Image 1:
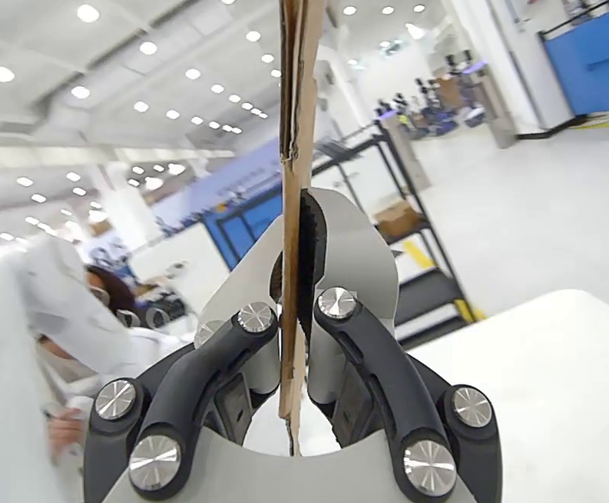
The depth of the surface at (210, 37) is 15 ft.
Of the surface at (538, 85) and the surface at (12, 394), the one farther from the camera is the surface at (538, 85).
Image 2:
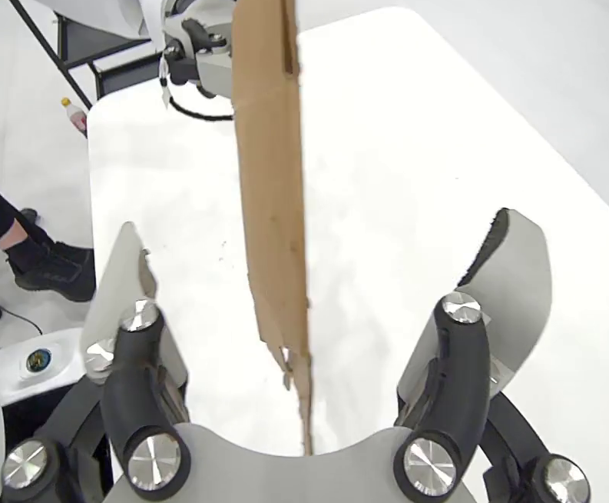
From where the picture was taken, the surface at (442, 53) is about 2 ft away.
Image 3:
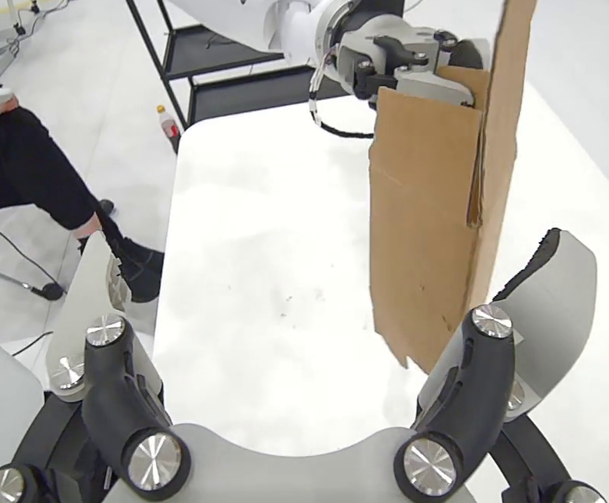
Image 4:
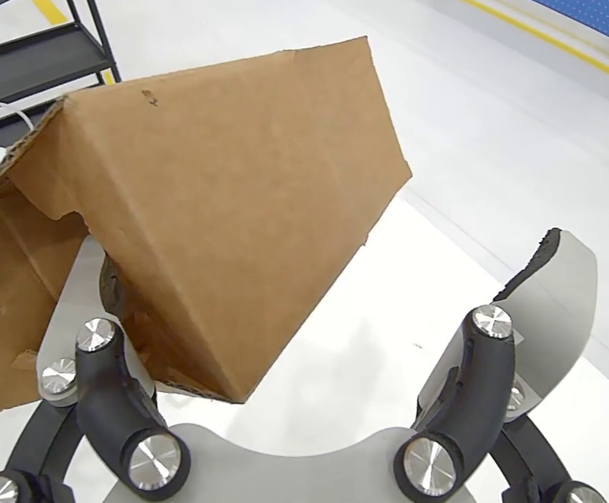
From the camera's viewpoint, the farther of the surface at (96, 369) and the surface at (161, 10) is the surface at (161, 10).
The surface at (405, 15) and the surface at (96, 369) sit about 8 ft from each other.
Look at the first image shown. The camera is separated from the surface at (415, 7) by 17 ft.
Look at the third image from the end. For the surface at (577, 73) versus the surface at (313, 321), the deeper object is the surface at (577, 73).
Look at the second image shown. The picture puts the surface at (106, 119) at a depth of 2 ft.
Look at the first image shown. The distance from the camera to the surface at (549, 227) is 7 ft.
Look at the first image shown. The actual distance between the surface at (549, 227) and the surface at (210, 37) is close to 15 ft.
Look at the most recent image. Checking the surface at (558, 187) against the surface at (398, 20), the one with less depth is the surface at (558, 187).
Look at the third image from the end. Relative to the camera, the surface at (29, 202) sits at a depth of 4 ft.
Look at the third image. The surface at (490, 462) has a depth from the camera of 1 ft.
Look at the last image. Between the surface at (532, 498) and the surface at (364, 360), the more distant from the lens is the surface at (364, 360).
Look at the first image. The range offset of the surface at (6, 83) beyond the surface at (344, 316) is 12 ft.
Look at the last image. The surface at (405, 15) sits 7 ft from the camera.
